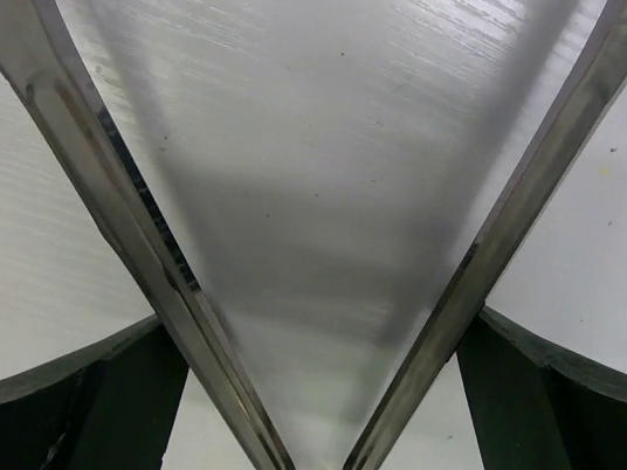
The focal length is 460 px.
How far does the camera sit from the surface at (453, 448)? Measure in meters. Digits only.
0.181
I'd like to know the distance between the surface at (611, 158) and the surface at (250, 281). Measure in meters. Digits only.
0.108
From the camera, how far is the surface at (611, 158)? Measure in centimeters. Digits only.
12.0
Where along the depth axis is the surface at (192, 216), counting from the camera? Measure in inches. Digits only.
5.2
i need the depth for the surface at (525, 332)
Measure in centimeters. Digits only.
10.8
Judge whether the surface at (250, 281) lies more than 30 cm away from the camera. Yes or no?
no
